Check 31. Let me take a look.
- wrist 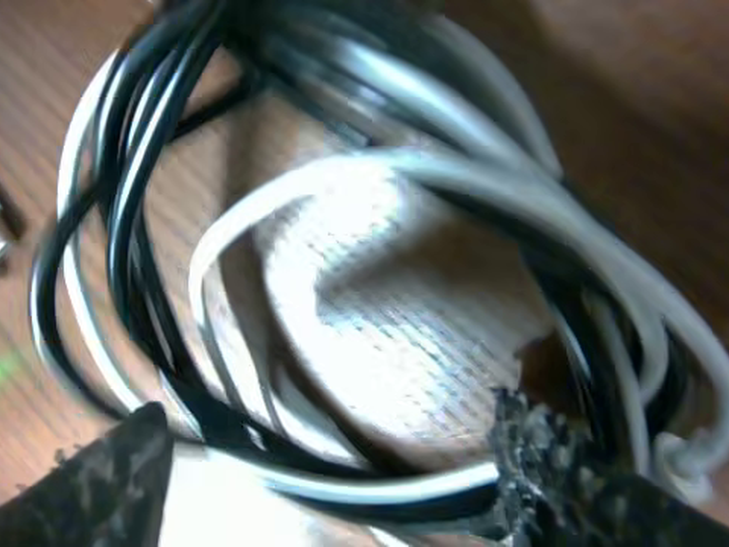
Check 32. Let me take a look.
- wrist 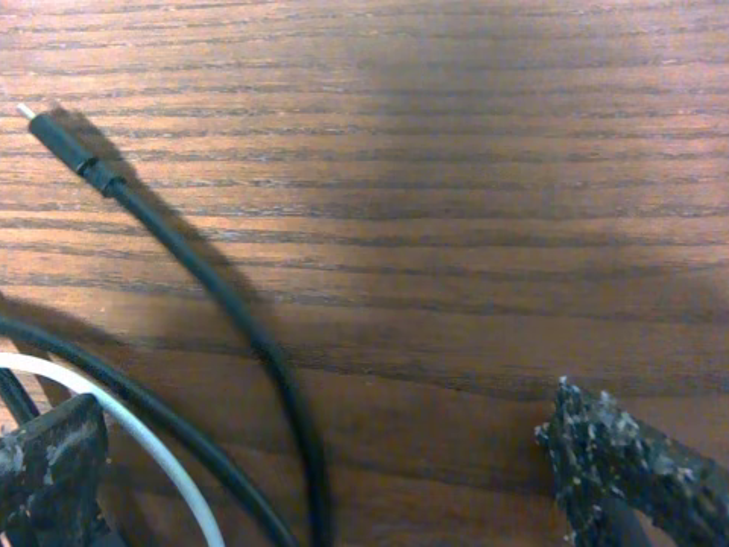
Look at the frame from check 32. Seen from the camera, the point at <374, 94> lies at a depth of 5 inches.
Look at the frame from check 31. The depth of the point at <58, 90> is 5 inches.
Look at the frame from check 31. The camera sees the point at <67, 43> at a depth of 5 inches.
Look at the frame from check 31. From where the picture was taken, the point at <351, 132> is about 4 inches away.
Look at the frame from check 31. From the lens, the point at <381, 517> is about 5 inches away.
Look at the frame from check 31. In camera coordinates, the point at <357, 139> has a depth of 4 inches.
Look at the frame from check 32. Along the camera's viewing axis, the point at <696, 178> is 5 inches out.
